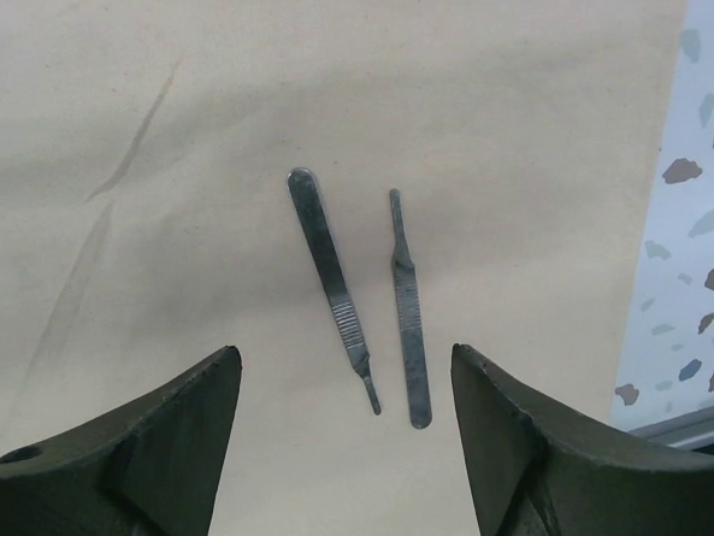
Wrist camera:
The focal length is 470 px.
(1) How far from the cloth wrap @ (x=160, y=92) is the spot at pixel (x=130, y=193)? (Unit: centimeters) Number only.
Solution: 3.8
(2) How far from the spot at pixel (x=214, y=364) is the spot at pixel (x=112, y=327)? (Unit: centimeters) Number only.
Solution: 8.8
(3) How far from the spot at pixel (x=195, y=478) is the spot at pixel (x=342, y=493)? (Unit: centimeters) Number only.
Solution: 15.6
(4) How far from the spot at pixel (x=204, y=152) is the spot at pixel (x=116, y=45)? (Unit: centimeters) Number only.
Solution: 4.2
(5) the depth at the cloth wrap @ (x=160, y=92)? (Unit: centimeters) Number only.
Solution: 16.3
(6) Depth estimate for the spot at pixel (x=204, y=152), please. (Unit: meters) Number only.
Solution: 0.172
